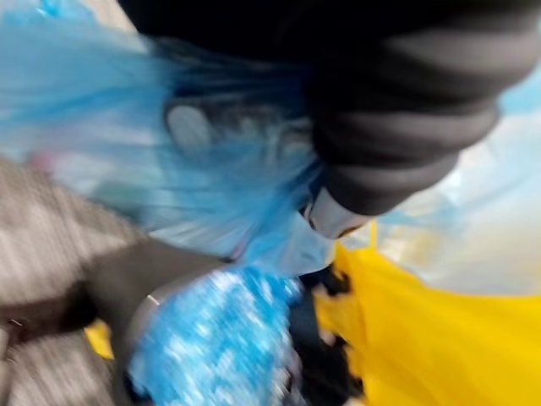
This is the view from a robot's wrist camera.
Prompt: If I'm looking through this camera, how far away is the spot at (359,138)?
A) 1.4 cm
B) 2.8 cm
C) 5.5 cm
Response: C) 5.5 cm

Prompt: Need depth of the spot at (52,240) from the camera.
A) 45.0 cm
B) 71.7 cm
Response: A) 45.0 cm

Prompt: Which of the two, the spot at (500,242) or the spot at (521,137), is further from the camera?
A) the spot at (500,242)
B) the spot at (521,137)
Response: A) the spot at (500,242)

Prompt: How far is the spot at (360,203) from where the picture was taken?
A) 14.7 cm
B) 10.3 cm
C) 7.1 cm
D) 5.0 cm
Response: C) 7.1 cm

